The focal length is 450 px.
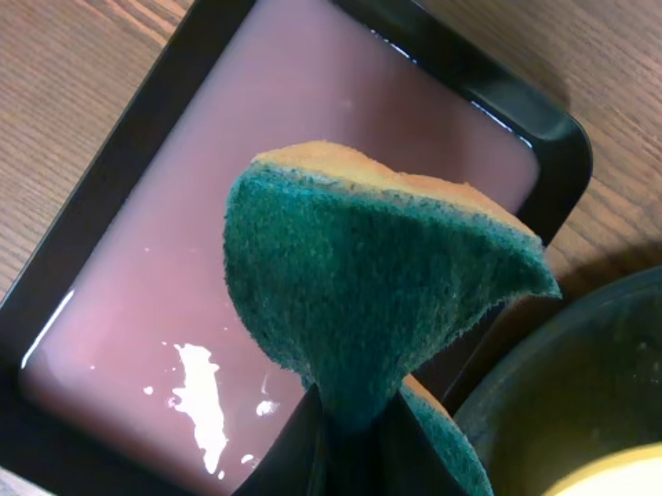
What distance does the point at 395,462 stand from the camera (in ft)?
0.203

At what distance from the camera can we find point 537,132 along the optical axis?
21.9 centimetres

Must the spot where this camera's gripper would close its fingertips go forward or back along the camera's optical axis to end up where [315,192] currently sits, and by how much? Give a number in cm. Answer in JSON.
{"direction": "back", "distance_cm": 1.7}

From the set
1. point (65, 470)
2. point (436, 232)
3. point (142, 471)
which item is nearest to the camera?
point (436, 232)

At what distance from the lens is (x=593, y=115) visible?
0.775 feet

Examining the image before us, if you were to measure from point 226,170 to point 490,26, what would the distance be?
157 millimetres

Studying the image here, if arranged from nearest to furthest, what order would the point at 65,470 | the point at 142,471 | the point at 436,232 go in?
the point at 436,232 < the point at 65,470 < the point at 142,471

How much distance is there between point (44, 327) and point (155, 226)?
7.6 cm

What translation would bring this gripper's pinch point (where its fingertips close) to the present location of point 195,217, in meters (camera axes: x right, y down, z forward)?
(-0.073, -0.050, 0.138)

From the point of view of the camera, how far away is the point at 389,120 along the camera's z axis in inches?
9.11

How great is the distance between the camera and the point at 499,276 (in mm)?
78

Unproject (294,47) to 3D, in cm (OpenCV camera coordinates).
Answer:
(-1.8, -10.1, 22.6)

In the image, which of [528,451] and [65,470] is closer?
[65,470]

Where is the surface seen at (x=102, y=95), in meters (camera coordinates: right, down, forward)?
(-0.114, -0.076, 0.228)

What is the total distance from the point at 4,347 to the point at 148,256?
0.076m

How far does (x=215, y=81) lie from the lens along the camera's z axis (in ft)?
0.746

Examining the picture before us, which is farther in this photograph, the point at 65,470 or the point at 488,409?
the point at 488,409

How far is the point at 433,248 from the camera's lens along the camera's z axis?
7.5cm

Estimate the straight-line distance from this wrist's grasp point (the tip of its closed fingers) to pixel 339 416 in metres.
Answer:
0.014

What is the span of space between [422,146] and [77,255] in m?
0.181

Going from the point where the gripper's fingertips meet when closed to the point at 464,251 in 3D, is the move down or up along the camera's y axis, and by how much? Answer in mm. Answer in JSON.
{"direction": "up", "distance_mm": 33}

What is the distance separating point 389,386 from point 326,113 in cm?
17.7

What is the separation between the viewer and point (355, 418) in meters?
0.081

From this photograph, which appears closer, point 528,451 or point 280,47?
point 280,47

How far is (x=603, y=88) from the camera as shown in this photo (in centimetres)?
23.5

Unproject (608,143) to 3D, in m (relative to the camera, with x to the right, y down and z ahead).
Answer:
(0.153, -0.057, 0.238)

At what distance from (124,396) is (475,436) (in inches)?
7.57
